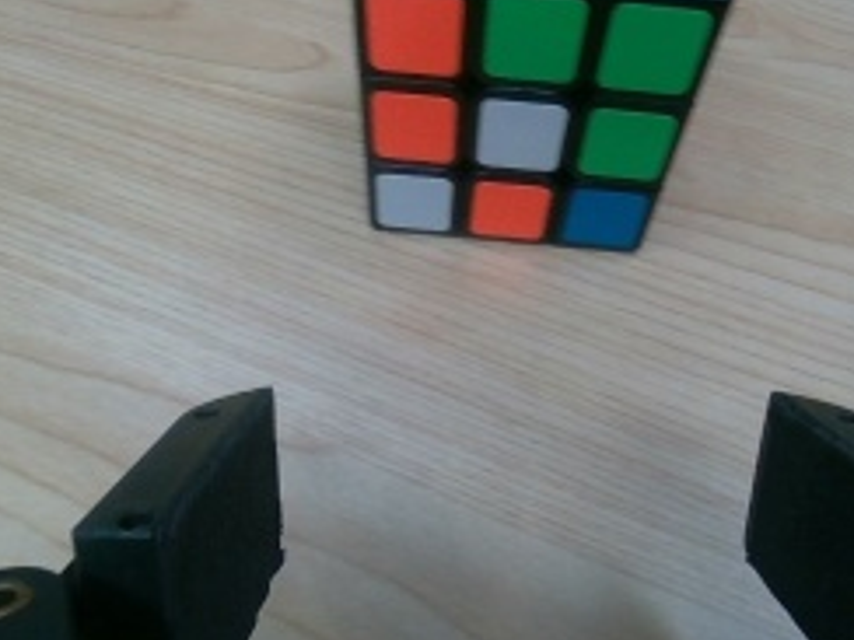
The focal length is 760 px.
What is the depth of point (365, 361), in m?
0.141
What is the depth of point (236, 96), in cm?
17.6
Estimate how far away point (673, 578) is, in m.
0.123
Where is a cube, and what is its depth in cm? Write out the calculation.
Position in the image: (537, 110)
Endpoints: (362, 120), (684, 120)
Size in pixels = 684 − 362 = 322 px
Real size ≈ 5.4 cm
Depth = focal length × real size ÷ size in pixels = 760 × 5.4 ÷ 322 = 12.7 cm
